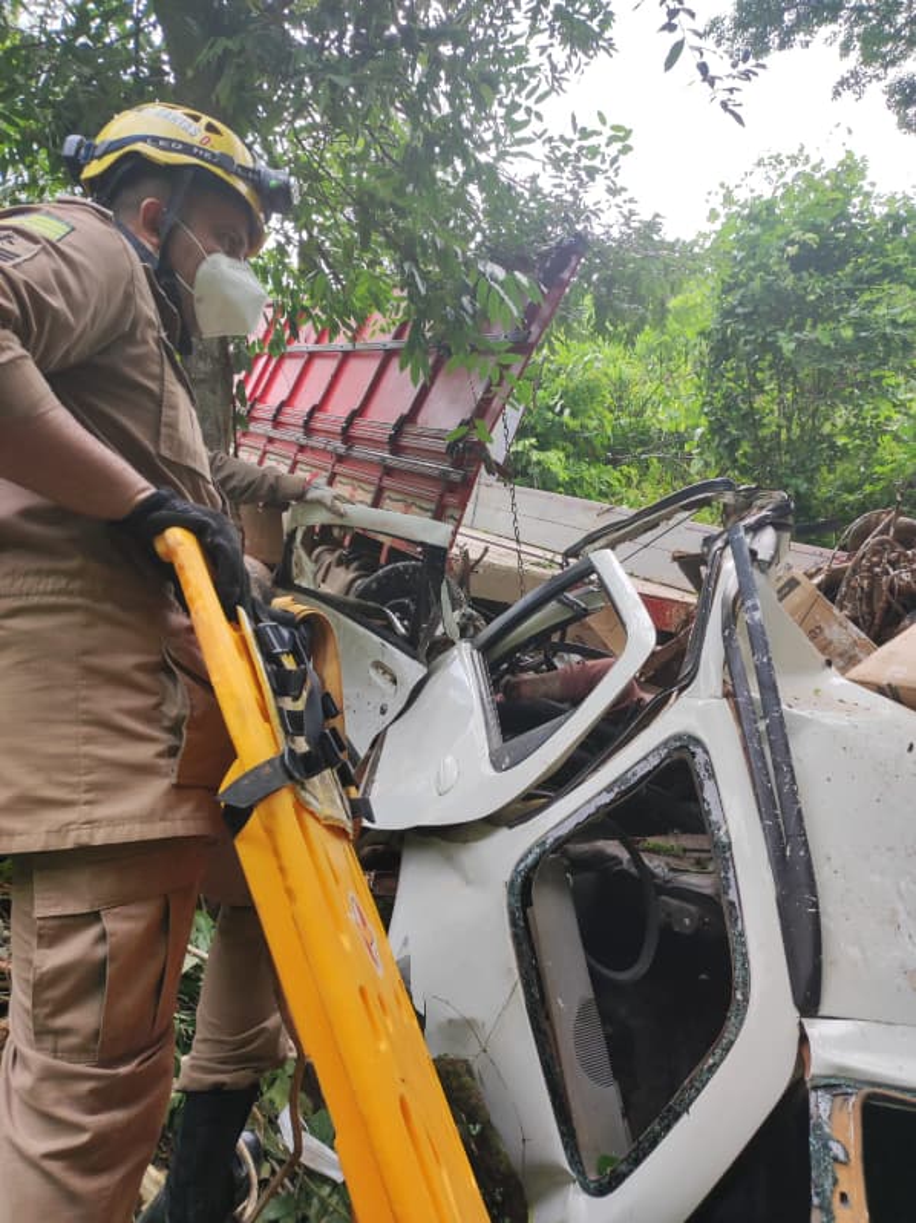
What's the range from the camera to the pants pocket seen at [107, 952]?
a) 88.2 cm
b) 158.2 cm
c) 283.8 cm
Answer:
a) 88.2 cm
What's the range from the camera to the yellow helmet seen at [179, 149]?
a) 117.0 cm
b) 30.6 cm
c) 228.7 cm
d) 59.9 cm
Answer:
a) 117.0 cm
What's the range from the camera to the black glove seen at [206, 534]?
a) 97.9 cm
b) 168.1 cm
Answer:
a) 97.9 cm
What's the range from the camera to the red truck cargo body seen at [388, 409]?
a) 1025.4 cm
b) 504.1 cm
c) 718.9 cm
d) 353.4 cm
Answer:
d) 353.4 cm
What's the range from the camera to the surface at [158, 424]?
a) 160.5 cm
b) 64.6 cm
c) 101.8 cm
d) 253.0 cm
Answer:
c) 101.8 cm
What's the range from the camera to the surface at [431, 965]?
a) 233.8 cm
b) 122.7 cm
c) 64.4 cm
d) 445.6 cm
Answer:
b) 122.7 cm
